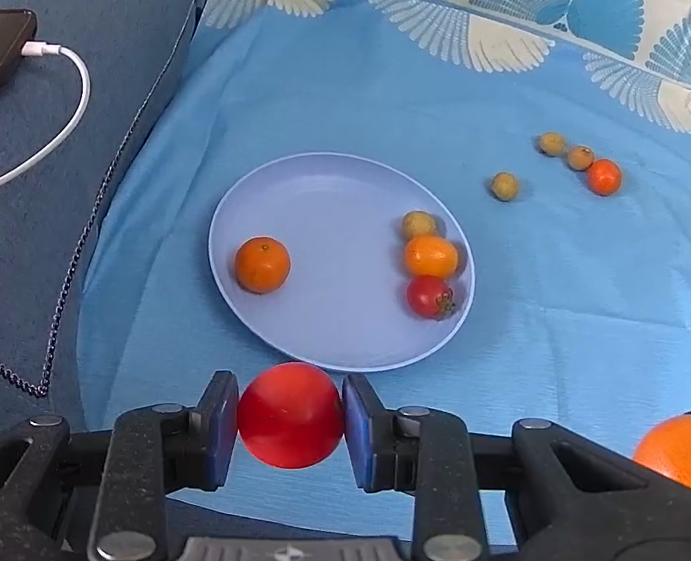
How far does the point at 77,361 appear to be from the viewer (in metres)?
0.33

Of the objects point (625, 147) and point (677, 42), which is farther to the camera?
point (677, 42)

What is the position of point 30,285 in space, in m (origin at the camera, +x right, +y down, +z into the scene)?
(-0.169, 0.004, 0.266)

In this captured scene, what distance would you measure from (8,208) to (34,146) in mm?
39

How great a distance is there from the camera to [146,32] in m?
0.40

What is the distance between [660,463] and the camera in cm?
14.1

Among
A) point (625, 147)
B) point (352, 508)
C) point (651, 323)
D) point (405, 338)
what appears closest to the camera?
point (352, 508)

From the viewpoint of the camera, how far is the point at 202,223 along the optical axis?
40.6 centimetres

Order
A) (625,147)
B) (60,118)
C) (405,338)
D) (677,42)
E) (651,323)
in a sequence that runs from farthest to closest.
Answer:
(677,42), (625,147), (651,323), (405,338), (60,118)

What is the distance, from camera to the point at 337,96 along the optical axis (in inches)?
20.58

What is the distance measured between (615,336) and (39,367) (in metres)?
0.42

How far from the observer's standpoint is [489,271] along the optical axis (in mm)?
443

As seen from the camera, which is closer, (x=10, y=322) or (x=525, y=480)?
(x=525, y=480)

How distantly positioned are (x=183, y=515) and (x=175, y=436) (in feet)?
0.76

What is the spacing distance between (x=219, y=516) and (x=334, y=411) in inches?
8.01

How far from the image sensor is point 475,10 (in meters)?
0.66

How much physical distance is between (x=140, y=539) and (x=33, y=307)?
9.93 inches

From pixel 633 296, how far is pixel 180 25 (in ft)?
1.64

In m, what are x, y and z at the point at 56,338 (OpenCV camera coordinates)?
(-0.171, 0.036, 0.297)

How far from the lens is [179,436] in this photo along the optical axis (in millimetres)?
101

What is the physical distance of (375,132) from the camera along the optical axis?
50.8 cm

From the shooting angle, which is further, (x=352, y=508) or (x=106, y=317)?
(x=106, y=317)

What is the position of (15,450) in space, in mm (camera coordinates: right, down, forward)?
(-56, 30, 80)
